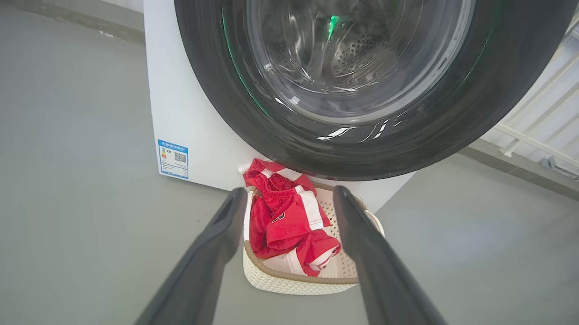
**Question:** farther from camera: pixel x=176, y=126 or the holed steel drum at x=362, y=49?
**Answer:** pixel x=176, y=126

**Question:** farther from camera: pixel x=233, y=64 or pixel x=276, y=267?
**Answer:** pixel x=276, y=267

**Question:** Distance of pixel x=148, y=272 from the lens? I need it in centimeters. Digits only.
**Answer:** 40.6

